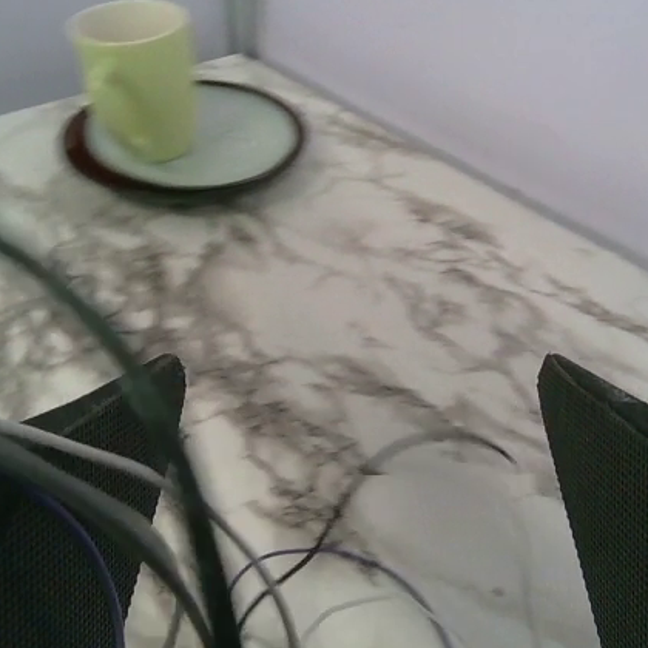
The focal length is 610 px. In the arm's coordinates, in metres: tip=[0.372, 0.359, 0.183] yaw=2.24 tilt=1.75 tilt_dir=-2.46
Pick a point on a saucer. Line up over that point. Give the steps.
Saucer: at (250, 135)
Going straight down, the gripper lands at: (335, 643)
Gap right in the picture ≈ -0.096 m
Gap up in the picture ≈ 0.395 m
Picture right, in the arm's axes = (cos(yaw), sin(yaw)) = (cos(2.24), sin(2.24)) = (-0.620, 0.784)
Picture up, in the arm's axes = (-sin(yaw), cos(yaw)) = (-0.784, -0.620)
Move = gap right × picture right + gap up × picture up = -0.096 × (-0.620, 0.784) + 0.395 × (-0.784, -0.620) = (-0.250, -0.320) m
New position = tip + move = (0.372, 0.359) + (-0.250, -0.320) = (0.122, 0.039) m
Length of the move = √((-0.250)² + (-0.320)²) = 0.406 m
Already lined up (within 0.02 m)? 0.406 ≥ 0.02, so no
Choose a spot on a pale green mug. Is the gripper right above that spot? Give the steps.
Pale green mug: at (133, 45)
Going straight down, the gripper lands at: (335, 643)
Gap right in the picture ≈ -0.156 m
Gap up in the picture ≈ 0.320 m
Picture right, in the arm's axes = (cos(yaw), sin(yaw)) = (cos(2.24), sin(2.24)) = (-0.620, 0.784)
Picture up, in the arm's axes = (-sin(yaw), cos(yaw)) = (-0.784, -0.620)
Move = gap right × picture right + gap up × picture up = -0.156 × (-0.620, 0.784) + 0.320 × (-0.784, -0.620) = (-0.154, -0.321) m
New position = tip + move = (0.372, 0.359) + (-0.154, -0.321) = (0.218, 0.038) m
Length of the move = √((-0.154)² + (-0.321)²) = 0.356 m
Lined up (within 0.02 m)? 0.356 ≥ 0.02, so no
